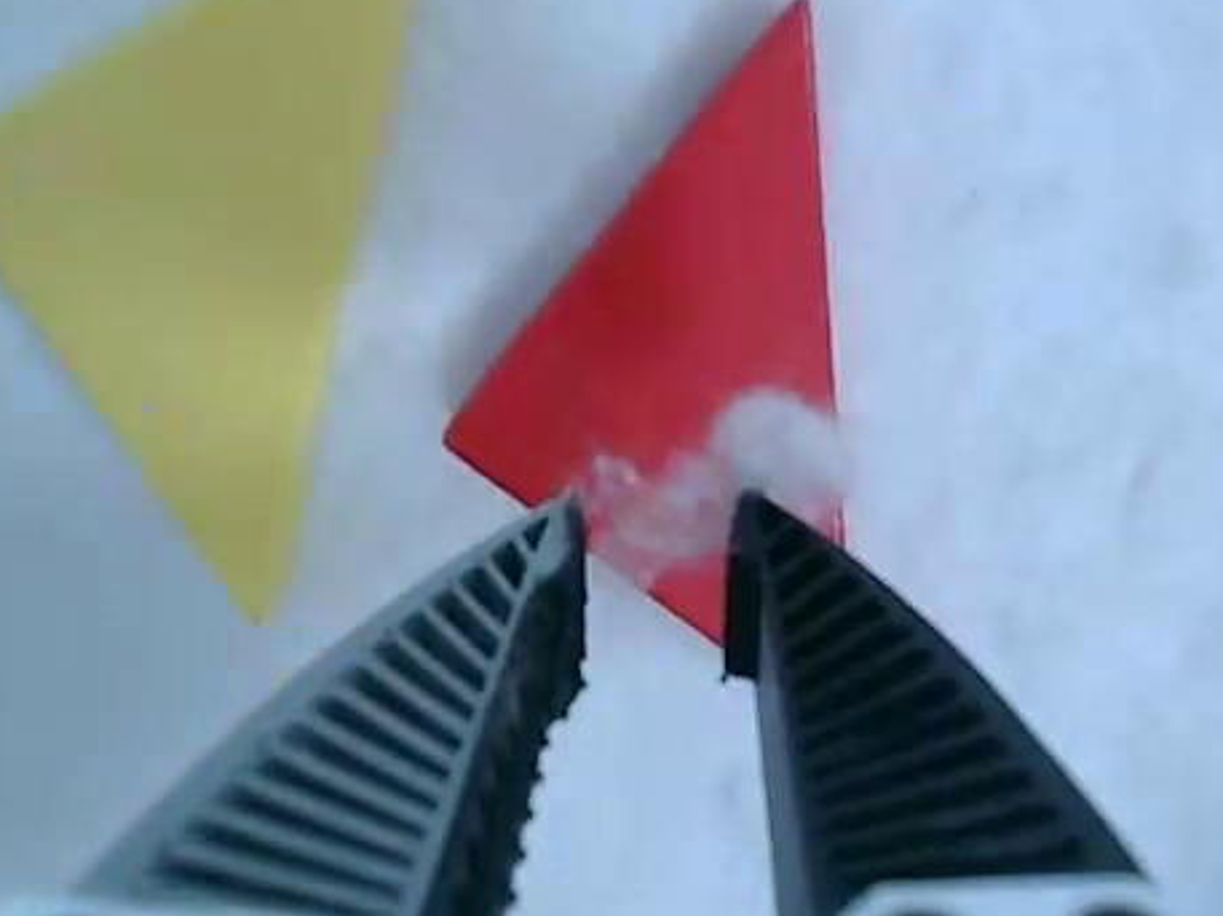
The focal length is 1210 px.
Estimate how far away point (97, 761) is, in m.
0.172
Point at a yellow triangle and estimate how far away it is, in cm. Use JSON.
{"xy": [164, 204], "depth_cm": 14.6}
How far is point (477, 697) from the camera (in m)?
0.097
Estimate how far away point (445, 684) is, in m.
0.097
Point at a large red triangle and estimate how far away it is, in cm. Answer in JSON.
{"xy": [694, 306], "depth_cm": 14.5}
